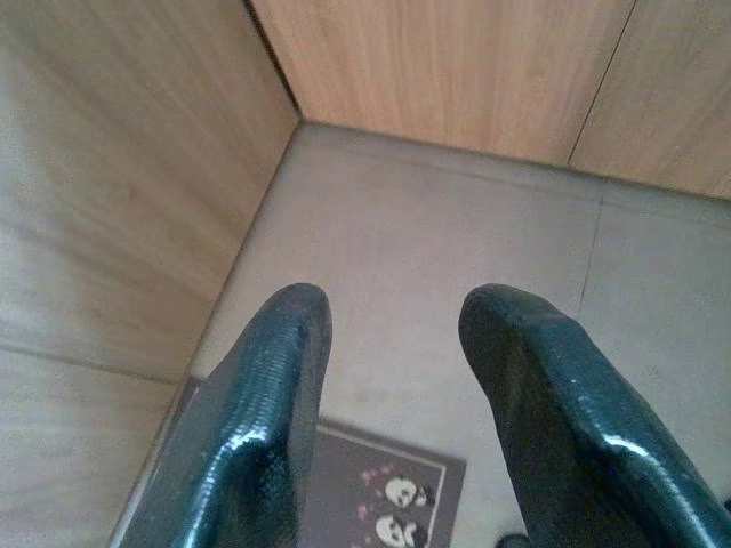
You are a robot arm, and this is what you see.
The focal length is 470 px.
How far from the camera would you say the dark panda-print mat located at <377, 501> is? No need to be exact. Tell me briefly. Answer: 27 in.
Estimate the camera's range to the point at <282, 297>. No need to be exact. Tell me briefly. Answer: 3 in from the camera.
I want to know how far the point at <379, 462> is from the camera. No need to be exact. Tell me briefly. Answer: Approximately 27 in.
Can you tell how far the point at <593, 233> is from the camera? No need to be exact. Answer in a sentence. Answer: It's roughly 30 in from the lens.
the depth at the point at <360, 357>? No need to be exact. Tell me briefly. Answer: Maybe 30 in.
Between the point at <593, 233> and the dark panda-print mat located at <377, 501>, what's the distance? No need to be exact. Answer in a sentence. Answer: The distance is about 22 in.
